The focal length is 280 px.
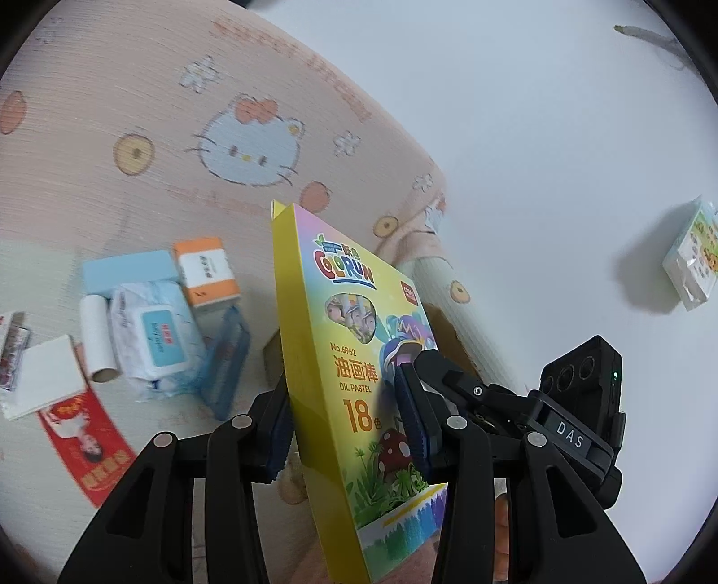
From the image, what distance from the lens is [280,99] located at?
0.359 meters

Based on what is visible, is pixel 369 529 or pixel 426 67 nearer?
pixel 369 529

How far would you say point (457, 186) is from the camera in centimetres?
62.3

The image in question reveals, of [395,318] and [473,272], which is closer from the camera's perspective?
[395,318]

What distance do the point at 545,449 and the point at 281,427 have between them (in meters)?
0.084

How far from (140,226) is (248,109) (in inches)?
9.79

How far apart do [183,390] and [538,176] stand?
0.840 metres

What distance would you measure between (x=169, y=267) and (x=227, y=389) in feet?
0.619

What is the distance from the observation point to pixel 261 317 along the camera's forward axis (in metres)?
0.372

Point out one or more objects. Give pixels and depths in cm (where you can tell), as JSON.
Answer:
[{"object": "Hello Kitty mat", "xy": [157, 112], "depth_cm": 24.1}, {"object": "paper roll", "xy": [97, 339]}, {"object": "light blue box", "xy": [126, 270], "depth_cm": 26.9}, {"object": "orange-and-white box", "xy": [207, 272], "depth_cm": 35.2}, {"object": "wet wipes pack", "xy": [153, 335], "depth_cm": 25.1}, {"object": "red card", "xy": [85, 449]}]

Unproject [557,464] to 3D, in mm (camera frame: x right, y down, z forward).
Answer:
(56, 46, 51)

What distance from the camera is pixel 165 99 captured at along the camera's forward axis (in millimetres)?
236

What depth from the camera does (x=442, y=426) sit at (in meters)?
0.077

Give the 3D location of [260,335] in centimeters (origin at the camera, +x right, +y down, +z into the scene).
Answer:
(-12.7, 4.9, 35.3)

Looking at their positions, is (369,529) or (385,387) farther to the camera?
(385,387)

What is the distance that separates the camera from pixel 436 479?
66 millimetres

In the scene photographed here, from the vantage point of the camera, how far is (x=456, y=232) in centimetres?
60.6

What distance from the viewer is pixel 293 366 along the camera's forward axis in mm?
101
